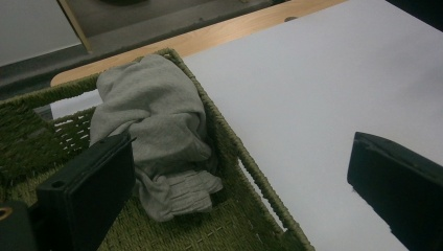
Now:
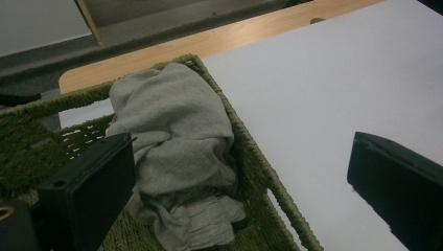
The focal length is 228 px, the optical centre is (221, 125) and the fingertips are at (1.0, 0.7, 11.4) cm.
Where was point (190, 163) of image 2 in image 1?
[166, 134]
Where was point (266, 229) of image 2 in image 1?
[243, 201]
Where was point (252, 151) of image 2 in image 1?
[220, 124]
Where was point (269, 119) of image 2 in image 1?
[246, 107]
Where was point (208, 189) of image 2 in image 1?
[188, 165]
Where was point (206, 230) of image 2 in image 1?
[185, 197]
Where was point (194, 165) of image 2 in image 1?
[170, 136]
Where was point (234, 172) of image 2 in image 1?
[210, 148]
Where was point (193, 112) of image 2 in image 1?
[168, 92]
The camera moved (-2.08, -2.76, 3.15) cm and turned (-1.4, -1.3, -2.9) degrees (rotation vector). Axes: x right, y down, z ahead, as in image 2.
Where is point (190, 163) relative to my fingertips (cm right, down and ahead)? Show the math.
In image 1: (166, 134)
Lens distortion: small
Corrected for the turn = (166, 134) rotated by (1.4, 1.3, 2.9) degrees = (171, 126)
Disparity in y = 126 - 163 = -37 px
Pixels from centre = 126 - 125 = 1 px
Depth = (focal length * move down - pixels from centre * move ahead) / disparity = (228 * (-2.76) - 1 * 3.15) / (-37) = (-629.28 - 3.15) / (-37) = -632.43 / (-37) = 17.1 cm
Right of the camera = (x - centre x) * depth / focal length = (190 - 221) * 17.1 / 228 = -2.3 cm
Down from the camera = (y - centre y) * depth / focal length = (163 - 125) * 17.1 / 228 = 2.9 cm
From the fingertips = (right, down, depth) - fingertips = (-2.3, 2.9, 17.1) - (1.0, 0.7, 11.4) = (-3.3, 2.2, 5.7) cm
If I closed now, would that point be between the fingertips? no
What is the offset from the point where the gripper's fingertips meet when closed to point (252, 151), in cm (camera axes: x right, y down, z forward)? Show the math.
In image 1: (220, 124)
Lens distortion: small
Corrected for the turn = (220, 124) rotated by (1.4, 1.3, 2.9) degrees = (225, 119)
Disparity in y = 119 - 151 = -32 px
Pixels from centre = 119 - 125 = -6 px
Depth = (focal length * move down - pixels from centre * move ahead) / disparity = (228 * (-2.76) - (-6) * 3.15) / (-32) = (-629.28 - (-18.9)) / (-32) = -610.38 / (-32) = 19.1 cm
Right of the camera = (x - centre x) * depth / focal length = (252 - 221) * 19.1 / 228 = 2.6 cm
Down from the camera = (y - centre y) * depth / focal length = (151 - 125) * 19.1 / 228 = 2.2 cm
From the fingertips = (right, down, depth) - fingertips = (2.6, 2.2, 19.1) - (1.0, 0.7, 11.4) = (1.6, 1.5, 7.7) cm
If I closed now, would that point be between the fingertips? no
